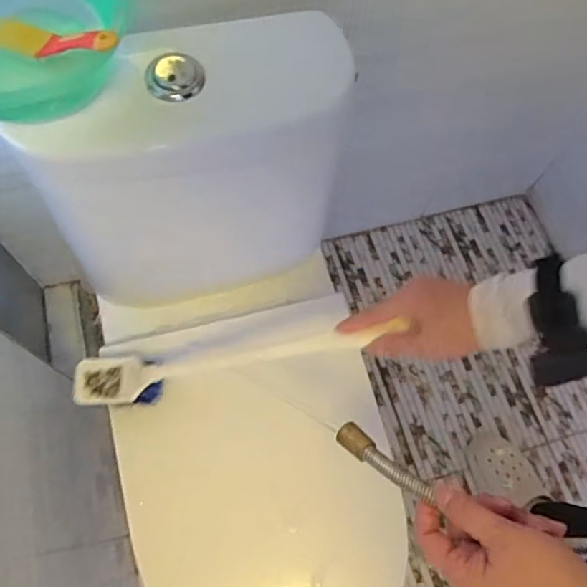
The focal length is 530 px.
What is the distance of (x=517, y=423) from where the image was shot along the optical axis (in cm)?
114.9

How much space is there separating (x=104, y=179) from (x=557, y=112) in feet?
2.98

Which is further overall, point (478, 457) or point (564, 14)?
point (478, 457)

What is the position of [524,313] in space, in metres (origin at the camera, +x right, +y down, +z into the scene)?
(0.182, 0.016, 0.427)

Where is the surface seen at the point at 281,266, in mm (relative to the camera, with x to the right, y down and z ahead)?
(-19, -39, 796)

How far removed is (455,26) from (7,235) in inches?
31.62

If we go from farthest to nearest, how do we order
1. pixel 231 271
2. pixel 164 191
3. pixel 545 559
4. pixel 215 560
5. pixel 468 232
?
pixel 468 232
pixel 231 271
pixel 215 560
pixel 164 191
pixel 545 559

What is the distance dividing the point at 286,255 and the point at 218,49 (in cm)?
31.4

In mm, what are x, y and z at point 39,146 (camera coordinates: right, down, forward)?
(-236, -136, 490)

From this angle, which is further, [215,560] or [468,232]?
[468,232]

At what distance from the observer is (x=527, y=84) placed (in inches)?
38.58

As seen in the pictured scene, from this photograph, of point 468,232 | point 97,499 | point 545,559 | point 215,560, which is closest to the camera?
point 545,559

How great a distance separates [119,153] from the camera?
1.682ft

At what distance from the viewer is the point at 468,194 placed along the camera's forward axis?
4.326ft

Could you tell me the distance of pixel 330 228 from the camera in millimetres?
1246

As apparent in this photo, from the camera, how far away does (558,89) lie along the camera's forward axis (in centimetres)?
99.9

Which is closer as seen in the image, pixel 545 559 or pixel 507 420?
pixel 545 559

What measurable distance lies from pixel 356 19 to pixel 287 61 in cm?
22.4

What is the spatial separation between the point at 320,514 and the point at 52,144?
537mm

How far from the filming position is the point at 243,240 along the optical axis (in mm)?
715

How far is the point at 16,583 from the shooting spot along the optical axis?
53.3 centimetres

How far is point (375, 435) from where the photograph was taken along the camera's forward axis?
2.365 ft

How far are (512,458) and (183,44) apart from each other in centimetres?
95.1
